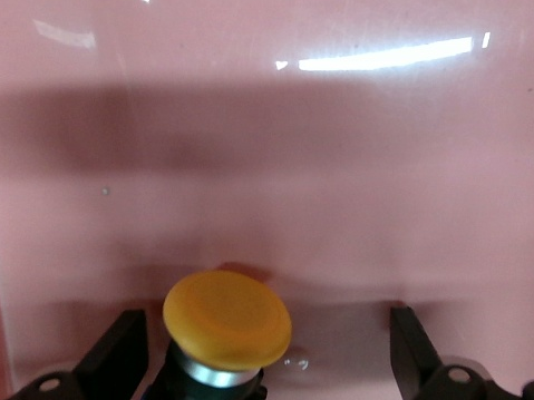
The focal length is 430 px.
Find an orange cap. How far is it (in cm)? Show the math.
Pixel: (229, 321)
Endpoints: (166, 296), (288, 345)
Apparent size = sqrt((288 - 166)^2 + (345 - 296)^2) = 131 px
True size: about 4.0 cm
Distance from the camera = focal length * true size / apparent size = 430 * 4.0 / 131 = 13.1 cm
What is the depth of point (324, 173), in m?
0.14
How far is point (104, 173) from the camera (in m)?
0.14
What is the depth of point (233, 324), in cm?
12.8
